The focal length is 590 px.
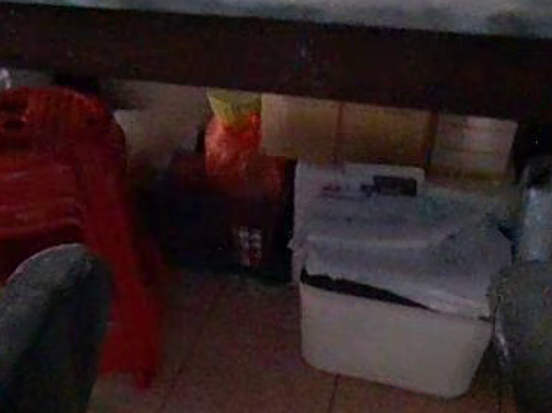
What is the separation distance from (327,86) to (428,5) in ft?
0.348

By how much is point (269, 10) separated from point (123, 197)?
0.497 metres

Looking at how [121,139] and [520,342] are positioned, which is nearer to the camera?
[520,342]

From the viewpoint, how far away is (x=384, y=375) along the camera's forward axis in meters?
1.035

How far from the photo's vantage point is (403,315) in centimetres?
92.8

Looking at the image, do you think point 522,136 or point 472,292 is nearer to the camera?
point 472,292

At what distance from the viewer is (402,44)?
471 millimetres

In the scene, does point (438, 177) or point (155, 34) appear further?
point (438, 177)

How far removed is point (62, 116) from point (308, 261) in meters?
0.444

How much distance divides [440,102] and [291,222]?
727mm

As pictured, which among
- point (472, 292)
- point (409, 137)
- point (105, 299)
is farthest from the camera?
point (409, 137)

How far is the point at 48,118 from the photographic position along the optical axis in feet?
2.923

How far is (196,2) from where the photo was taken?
1.610 ft

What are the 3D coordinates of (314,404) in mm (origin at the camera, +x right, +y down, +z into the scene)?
(65, 339, 991)

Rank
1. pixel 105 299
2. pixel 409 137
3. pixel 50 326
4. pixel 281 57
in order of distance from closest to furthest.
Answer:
1. pixel 50 326
2. pixel 105 299
3. pixel 281 57
4. pixel 409 137

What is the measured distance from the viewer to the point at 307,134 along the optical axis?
3.510ft

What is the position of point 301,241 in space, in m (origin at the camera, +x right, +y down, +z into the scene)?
(0.040, 0.058, 0.963)

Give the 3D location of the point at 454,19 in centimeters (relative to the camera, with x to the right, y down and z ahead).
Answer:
(13.0, -13.6, 44.8)

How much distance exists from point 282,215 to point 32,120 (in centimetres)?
52.0

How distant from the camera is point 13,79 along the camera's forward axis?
3.881 feet

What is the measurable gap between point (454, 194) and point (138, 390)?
650 millimetres

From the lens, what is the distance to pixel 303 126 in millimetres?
1062

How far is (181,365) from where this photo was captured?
1.065 m
